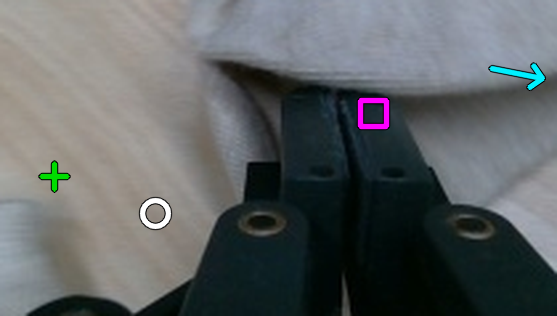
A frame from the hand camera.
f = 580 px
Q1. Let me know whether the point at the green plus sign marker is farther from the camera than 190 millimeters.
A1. no

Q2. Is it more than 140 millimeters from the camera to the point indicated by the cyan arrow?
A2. no

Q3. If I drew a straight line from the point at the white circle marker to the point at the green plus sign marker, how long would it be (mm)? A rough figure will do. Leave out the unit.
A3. 22

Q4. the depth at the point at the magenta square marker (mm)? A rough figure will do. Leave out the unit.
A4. 92

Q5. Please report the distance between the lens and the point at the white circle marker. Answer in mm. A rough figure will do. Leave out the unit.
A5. 111

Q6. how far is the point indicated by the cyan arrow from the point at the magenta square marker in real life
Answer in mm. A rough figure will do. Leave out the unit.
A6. 36

